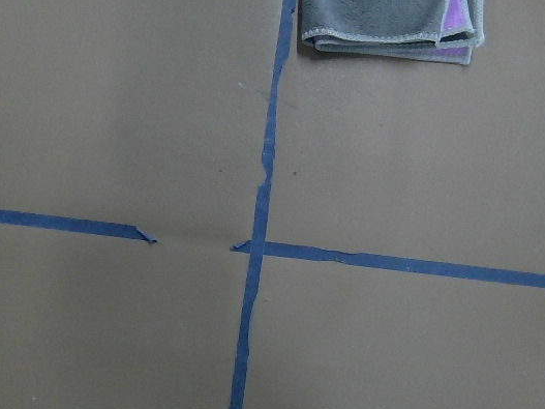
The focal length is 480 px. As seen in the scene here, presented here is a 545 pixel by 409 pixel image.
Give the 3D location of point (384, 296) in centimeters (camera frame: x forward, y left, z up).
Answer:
(35.0, -8.2, -6.8)

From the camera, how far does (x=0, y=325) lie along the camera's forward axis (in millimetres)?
348

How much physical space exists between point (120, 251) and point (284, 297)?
0.125m

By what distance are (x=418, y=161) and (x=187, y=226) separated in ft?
0.583

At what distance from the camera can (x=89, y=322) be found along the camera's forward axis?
348 millimetres

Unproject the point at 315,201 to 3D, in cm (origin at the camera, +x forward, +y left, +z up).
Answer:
(35.3, -3.2, 0.2)

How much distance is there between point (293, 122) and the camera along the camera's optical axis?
1.169ft

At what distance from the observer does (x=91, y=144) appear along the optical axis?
1.165 ft

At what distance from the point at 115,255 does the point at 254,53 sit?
18.2 cm

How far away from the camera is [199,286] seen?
350mm

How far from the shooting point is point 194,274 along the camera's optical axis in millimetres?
350

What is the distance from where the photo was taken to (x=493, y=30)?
1.183 feet

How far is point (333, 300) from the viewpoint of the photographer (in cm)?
35.0

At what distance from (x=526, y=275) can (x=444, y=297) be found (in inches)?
2.52

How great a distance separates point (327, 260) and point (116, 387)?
0.178 meters

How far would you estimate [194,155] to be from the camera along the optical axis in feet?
1.164

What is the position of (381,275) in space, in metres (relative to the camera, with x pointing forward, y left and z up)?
(0.351, -0.080, -0.053)

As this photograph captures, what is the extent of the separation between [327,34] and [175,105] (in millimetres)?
122
